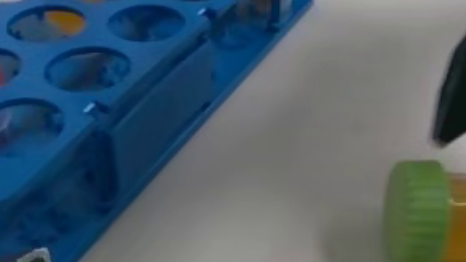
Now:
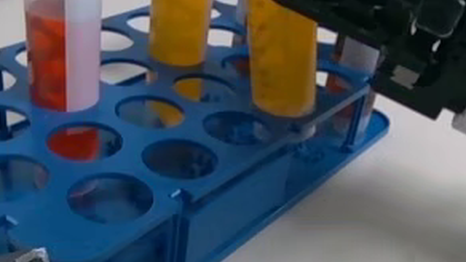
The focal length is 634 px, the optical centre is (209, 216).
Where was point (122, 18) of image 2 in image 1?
out of view
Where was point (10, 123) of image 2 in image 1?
out of view
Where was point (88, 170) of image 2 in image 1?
out of view
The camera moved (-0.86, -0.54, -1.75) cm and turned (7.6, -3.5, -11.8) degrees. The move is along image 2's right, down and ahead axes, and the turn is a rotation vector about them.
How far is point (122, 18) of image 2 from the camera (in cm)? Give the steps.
In image 1: out of view, so can't triangulate
Depth by eye: about 33.2 cm
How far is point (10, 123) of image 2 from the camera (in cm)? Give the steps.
In image 1: out of view, so can't triangulate
Depth by eye: about 25.7 cm
